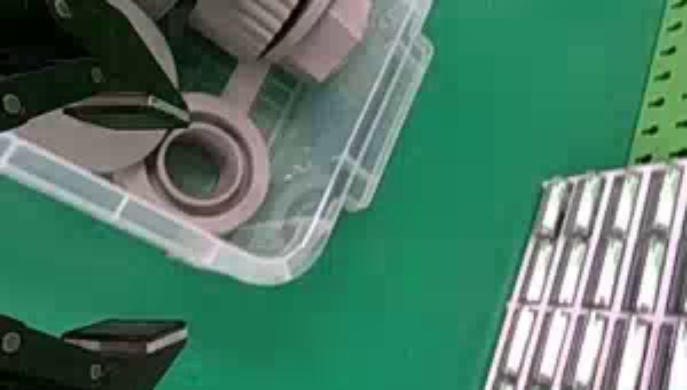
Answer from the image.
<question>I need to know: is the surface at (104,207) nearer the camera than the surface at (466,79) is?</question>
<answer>yes</answer>
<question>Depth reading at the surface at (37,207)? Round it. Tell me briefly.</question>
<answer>Roughly 35 centimetres.</answer>
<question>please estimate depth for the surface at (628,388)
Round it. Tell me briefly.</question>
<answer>Roughly 38 centimetres.</answer>
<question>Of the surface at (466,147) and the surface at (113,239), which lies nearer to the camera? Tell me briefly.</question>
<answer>The surface at (113,239) is nearer.</answer>
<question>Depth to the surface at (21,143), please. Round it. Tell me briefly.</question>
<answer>It's roughly 23 centimetres from the lens.</answer>
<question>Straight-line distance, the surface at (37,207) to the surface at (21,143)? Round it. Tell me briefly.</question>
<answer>My estimate is 14 centimetres.</answer>
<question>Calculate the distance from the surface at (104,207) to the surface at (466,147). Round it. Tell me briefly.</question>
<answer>About 39 centimetres apart.</answer>
